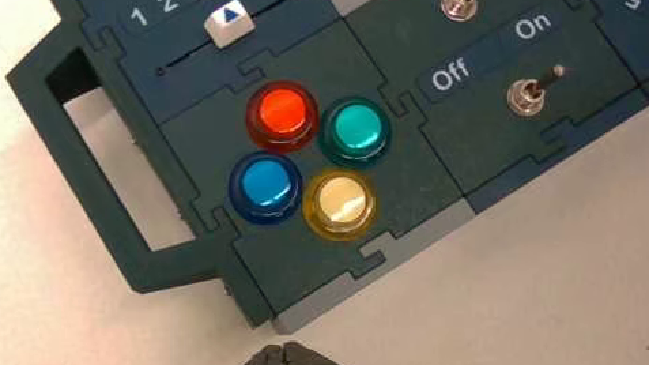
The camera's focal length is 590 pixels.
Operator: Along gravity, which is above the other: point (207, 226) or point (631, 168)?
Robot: point (207, 226)
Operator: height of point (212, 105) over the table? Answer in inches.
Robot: 3.5 inches
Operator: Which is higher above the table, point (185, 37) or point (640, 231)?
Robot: point (185, 37)
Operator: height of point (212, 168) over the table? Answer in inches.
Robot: 3.5 inches
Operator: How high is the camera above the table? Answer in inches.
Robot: 13.5 inches
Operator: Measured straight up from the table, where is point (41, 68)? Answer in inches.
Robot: 3.4 inches
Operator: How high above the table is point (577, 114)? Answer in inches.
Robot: 3.4 inches
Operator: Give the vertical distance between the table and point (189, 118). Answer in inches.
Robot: 3.5 inches
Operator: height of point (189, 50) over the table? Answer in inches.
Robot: 3.4 inches
